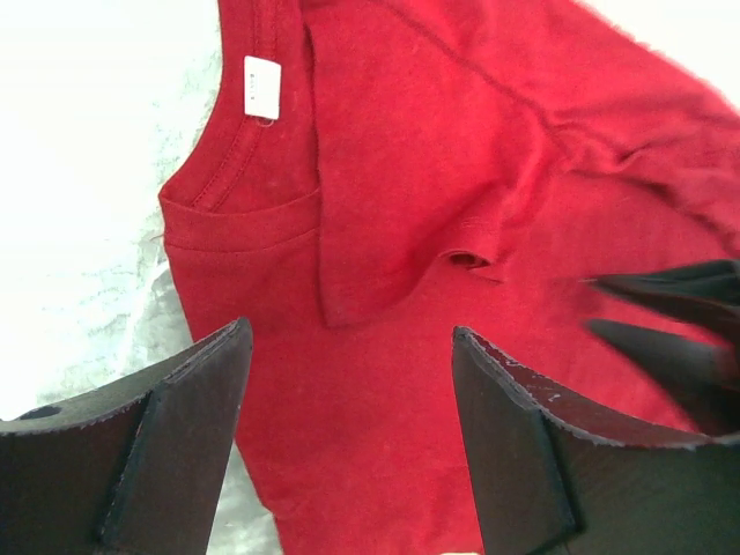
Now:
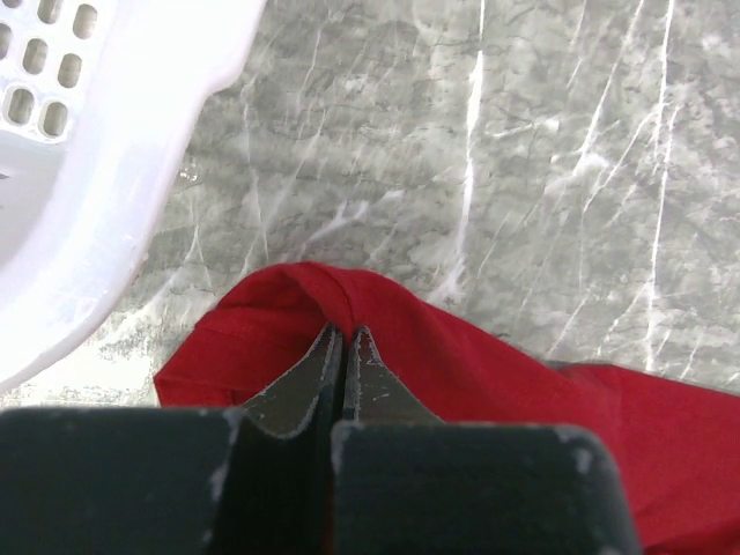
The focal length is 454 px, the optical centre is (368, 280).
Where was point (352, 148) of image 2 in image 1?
out of view
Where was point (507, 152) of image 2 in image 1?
out of view
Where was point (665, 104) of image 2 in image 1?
out of view
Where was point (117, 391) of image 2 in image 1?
out of view
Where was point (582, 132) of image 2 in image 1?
out of view
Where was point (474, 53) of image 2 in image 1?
out of view
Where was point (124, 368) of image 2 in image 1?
out of view
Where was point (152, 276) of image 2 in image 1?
out of view
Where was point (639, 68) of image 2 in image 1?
out of view
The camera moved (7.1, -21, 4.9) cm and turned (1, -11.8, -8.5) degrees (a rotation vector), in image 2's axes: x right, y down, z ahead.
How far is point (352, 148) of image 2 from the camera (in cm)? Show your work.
Same point in image 1: out of view, so can't triangulate
Estimated depth ≈ 17.5 cm
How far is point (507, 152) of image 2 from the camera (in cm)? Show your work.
Same point in image 1: out of view, so can't triangulate
Estimated depth ≈ 19.4 cm
